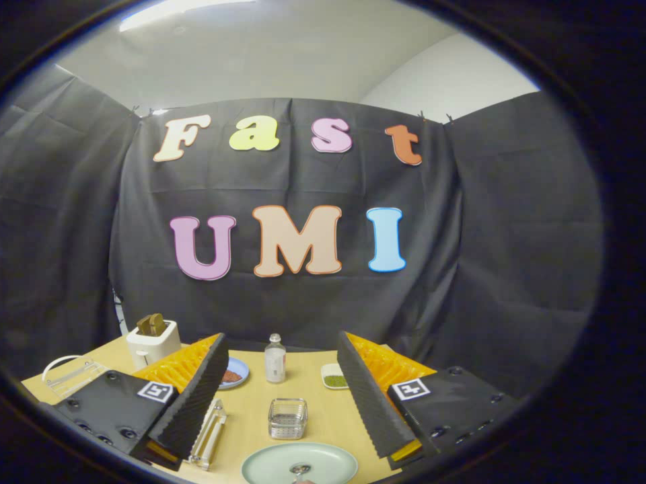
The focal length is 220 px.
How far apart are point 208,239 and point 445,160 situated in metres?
1.352

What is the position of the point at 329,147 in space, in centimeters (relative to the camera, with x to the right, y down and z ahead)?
(4.8, -53.5, 100.2)

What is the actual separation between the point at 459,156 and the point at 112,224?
1980 millimetres

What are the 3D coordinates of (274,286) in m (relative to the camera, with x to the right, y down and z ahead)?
(-0.194, 0.205, 0.858)

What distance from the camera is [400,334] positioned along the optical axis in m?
0.907

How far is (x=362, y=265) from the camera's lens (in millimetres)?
922

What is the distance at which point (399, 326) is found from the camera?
2.989 ft

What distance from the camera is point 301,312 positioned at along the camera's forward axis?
0.862 metres

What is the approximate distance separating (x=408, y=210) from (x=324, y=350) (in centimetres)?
82.8

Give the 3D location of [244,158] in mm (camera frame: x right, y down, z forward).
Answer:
(-346, -447, 907)

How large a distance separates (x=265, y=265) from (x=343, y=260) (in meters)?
0.322

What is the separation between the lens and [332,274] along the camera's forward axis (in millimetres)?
899

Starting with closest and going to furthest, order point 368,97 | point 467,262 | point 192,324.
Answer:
point 192,324 → point 467,262 → point 368,97

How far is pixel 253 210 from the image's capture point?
2.896ft

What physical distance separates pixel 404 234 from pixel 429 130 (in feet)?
2.798

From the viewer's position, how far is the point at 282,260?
0.877 metres

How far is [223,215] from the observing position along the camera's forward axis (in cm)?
85.7

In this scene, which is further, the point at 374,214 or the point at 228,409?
the point at 374,214

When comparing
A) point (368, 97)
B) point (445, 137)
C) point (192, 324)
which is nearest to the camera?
point (192, 324)

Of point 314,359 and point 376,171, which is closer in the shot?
point 314,359

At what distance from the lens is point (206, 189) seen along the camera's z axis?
2.807 feet

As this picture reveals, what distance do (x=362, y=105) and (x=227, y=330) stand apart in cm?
156.4

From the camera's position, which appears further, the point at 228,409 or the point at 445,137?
the point at 445,137
